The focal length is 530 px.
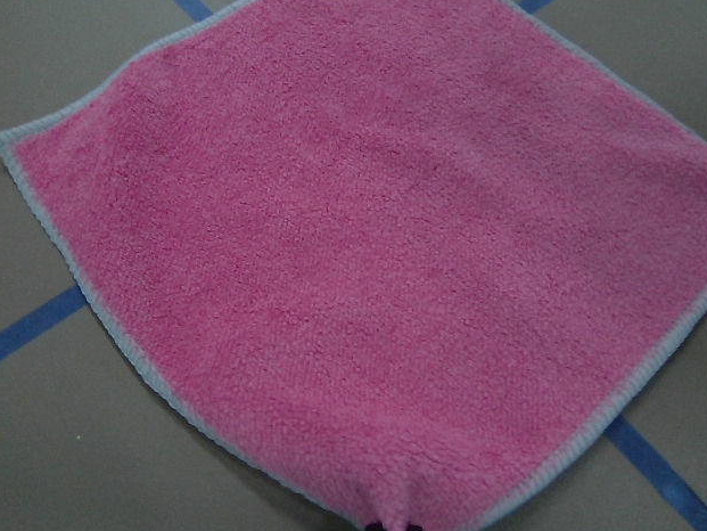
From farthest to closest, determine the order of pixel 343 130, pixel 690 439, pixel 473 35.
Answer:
pixel 473 35, pixel 343 130, pixel 690 439

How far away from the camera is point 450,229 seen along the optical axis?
0.208m

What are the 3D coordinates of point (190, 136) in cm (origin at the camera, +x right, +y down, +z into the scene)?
(-7.0, -5.5, 22.7)

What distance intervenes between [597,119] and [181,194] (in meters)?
0.182

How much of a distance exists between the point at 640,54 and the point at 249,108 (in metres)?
0.189

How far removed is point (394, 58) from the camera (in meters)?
0.247

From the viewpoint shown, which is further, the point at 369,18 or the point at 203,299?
the point at 369,18

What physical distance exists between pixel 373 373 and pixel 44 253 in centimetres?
13.6

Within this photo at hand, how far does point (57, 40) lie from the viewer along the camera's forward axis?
0.255m

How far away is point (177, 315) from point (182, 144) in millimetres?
77

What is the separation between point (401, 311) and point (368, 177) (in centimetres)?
6.0

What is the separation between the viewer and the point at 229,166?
22.1cm

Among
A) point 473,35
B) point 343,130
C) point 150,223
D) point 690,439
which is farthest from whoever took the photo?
point 473,35

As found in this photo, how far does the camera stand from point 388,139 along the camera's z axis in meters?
0.226

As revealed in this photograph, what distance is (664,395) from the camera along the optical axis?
7.30 inches

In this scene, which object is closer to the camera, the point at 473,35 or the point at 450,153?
the point at 450,153

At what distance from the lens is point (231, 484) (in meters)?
0.172

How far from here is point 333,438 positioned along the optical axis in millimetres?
167

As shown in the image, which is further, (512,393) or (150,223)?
(150,223)

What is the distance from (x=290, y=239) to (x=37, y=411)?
107mm

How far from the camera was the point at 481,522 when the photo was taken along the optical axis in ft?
0.525

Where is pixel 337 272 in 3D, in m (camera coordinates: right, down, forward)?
(-0.006, 0.003, 0.200)

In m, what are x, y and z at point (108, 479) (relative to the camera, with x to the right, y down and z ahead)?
(-0.080, 0.070, 0.173)
